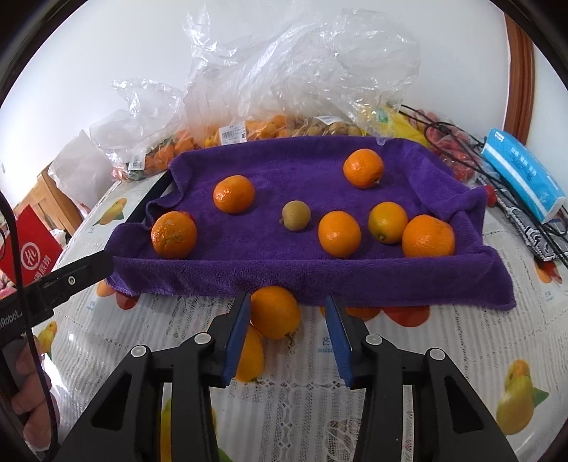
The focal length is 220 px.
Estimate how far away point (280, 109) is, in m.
0.298
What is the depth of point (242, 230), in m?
0.198
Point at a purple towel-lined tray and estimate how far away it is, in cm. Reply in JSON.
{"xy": [247, 252], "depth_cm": 18.0}
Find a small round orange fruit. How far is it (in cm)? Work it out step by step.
Pixel: (233, 194)
Opposite edges: (217, 208), (250, 181)
Size in the image = √((250 - 217)² + (208 - 181)²) = 43 px
Actual size ≈ 4.1 cm
Distance from the camera = focal length · actual size / size in the image = 220 · 4.1 / 43 = 21.0 cm
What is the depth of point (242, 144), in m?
0.271
